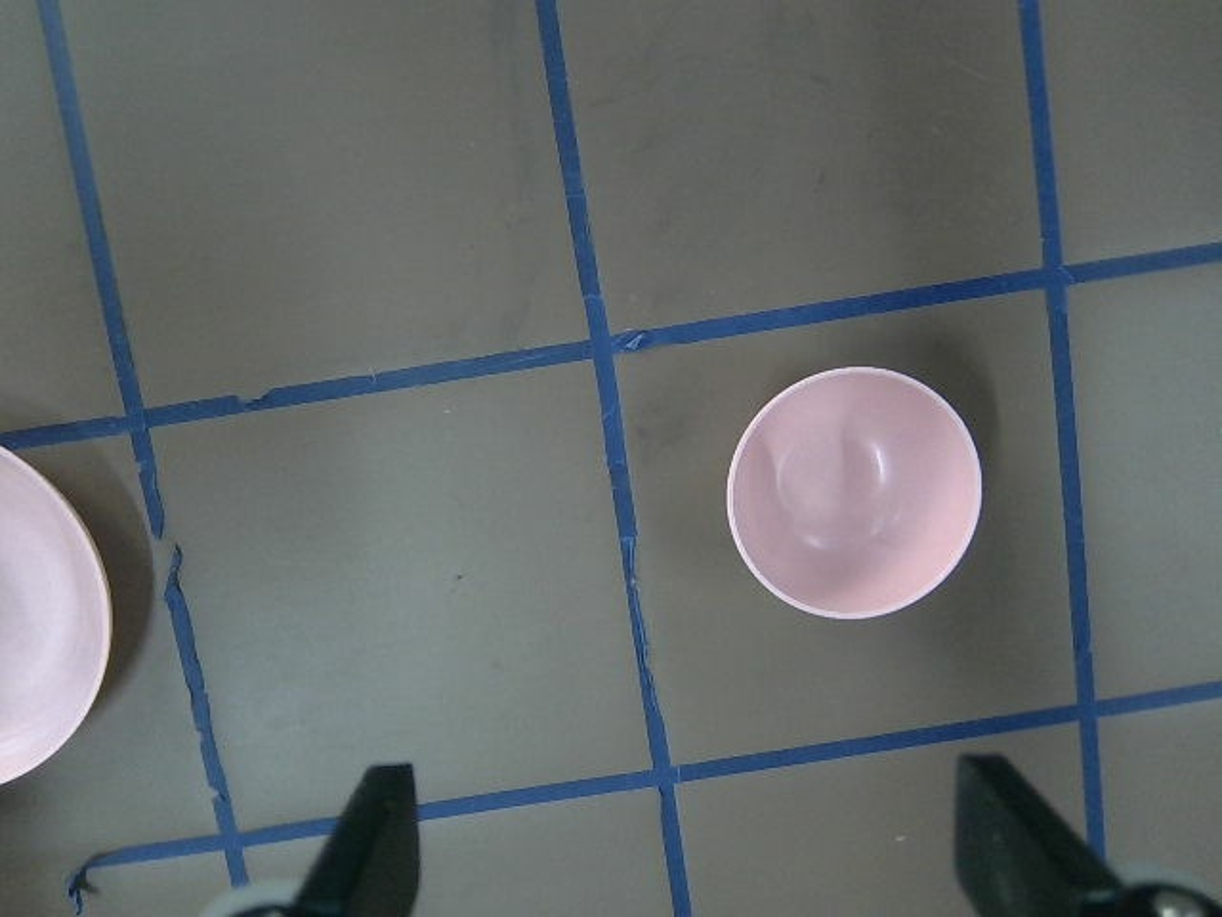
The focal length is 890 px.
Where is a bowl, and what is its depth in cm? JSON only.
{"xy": [856, 491], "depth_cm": 46.5}
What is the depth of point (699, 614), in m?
0.478
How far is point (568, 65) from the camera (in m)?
0.435
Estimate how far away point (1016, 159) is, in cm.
44.5
